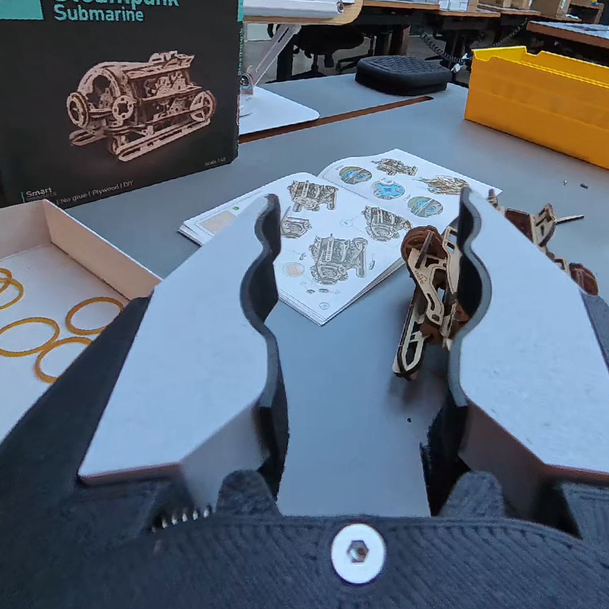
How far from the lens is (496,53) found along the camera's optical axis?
646 mm

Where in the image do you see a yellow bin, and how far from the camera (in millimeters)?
(576,104), 526 millimeters

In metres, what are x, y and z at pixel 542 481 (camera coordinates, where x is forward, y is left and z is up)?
(0.062, -0.033, -0.023)

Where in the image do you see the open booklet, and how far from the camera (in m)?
(340,233), 0.350 m

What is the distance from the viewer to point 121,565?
0.058 m

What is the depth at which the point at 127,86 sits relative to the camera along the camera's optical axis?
33.6cm

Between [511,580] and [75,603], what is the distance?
0.147 feet

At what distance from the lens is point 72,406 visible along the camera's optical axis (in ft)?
0.265

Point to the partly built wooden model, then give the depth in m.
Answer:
(426, 286), 0.264 m

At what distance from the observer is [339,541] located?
2.22 inches

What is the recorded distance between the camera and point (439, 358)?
0.879 ft

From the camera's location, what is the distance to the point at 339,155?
495 mm

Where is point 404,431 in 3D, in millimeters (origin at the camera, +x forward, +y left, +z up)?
(231, -52, -60)

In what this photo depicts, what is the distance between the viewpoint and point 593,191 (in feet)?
1.579

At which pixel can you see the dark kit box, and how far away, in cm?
(93,68), 31.3 cm
